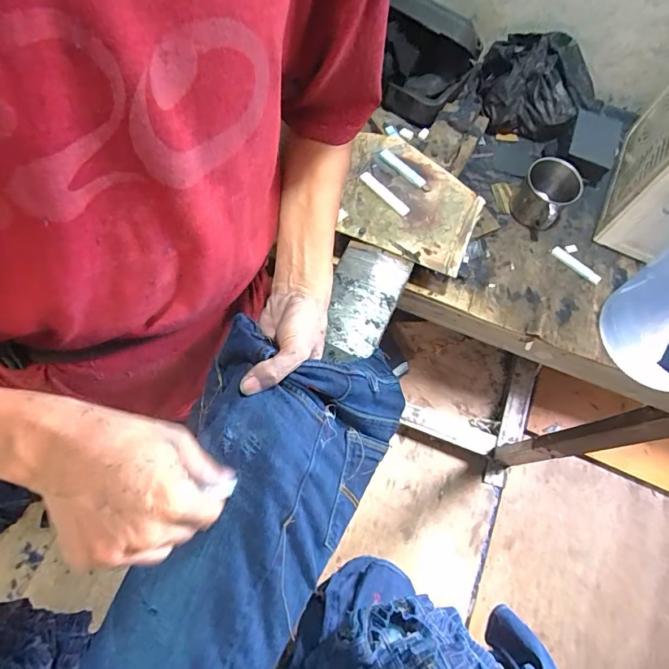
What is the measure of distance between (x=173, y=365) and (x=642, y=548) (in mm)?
1585

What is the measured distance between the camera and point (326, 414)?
41.7 centimetres

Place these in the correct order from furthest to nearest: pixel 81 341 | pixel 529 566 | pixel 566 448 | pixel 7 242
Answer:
pixel 529 566
pixel 566 448
pixel 81 341
pixel 7 242

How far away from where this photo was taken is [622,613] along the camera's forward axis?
1.273 metres

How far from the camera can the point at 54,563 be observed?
4.248 feet

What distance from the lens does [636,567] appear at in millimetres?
1321

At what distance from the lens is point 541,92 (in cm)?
71.4

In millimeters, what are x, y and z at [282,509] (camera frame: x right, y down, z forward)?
(-47, 159, 389)

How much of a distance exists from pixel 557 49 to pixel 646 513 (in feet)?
4.427

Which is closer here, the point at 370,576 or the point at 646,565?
the point at 370,576

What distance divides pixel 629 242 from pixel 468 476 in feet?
3.004

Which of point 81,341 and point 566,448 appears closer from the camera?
point 81,341

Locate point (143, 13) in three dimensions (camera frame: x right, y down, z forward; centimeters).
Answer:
(-8.3, -14.0, 18.7)

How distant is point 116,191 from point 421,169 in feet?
1.690

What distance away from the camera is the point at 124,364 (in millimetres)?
382

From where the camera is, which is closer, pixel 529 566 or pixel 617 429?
pixel 617 429

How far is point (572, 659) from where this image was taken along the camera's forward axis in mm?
1199

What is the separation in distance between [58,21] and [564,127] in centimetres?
77.5

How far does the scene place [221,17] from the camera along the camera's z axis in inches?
8.34

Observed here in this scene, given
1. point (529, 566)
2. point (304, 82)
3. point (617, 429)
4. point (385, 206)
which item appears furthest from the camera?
point (529, 566)

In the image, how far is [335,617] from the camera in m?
0.969

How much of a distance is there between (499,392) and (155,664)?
1.257 meters

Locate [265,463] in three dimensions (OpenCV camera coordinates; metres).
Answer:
(-0.059, 0.110, 0.366)
